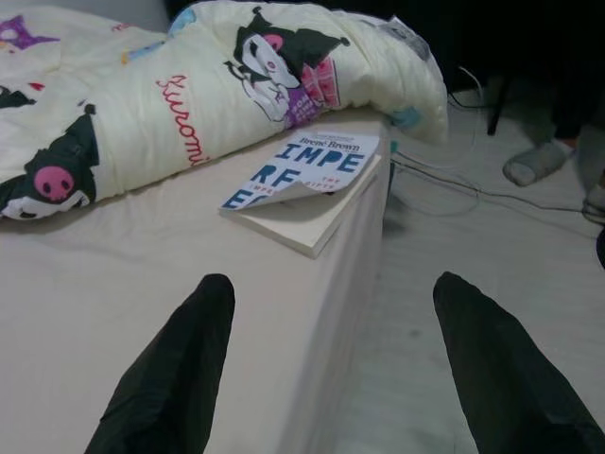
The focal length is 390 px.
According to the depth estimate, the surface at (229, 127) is 21.7 in from the camera.
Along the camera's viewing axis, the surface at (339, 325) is 17.3 in out.
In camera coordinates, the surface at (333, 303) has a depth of 16.9 in.
